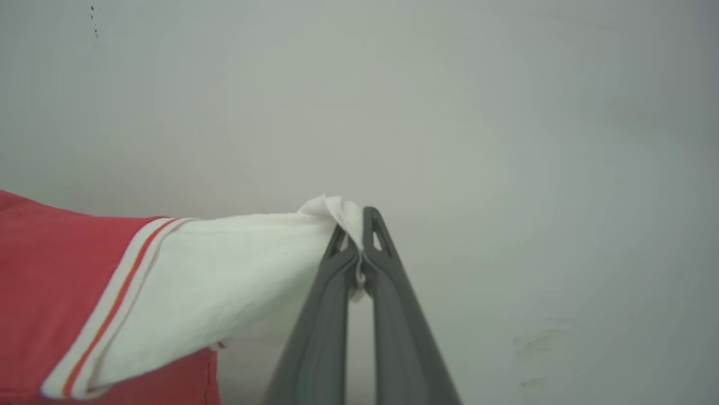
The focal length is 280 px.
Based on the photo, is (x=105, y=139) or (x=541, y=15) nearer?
(x=541, y=15)

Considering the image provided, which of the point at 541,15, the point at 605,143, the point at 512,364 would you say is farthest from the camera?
the point at 512,364

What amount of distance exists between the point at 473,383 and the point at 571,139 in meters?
0.428

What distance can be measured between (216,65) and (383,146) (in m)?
0.229

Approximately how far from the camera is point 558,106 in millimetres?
334

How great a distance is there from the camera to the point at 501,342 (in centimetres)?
44.4

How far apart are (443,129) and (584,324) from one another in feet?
1.311

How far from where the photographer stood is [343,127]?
0.351m

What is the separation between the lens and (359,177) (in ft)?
1.212

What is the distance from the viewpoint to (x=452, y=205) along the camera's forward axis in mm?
376

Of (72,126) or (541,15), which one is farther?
(72,126)

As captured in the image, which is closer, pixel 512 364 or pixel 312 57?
pixel 312 57

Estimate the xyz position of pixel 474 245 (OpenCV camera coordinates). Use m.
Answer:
(0.168, 0.067, 0.392)

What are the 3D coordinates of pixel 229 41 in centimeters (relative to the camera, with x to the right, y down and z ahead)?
(-15.4, -18.8, 32.4)

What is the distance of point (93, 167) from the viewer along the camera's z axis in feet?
1.232

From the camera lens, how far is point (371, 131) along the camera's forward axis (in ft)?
1.153

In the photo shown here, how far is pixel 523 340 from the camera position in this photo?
0.442 m

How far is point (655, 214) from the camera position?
374mm

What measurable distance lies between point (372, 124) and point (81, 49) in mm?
382

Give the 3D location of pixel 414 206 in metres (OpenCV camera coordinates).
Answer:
(0.078, 0.010, 0.378)

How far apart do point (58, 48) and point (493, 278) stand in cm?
67.1

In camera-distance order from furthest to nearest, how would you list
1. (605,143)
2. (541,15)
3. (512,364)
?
(512,364)
(605,143)
(541,15)

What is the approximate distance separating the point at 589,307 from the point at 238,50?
625 mm
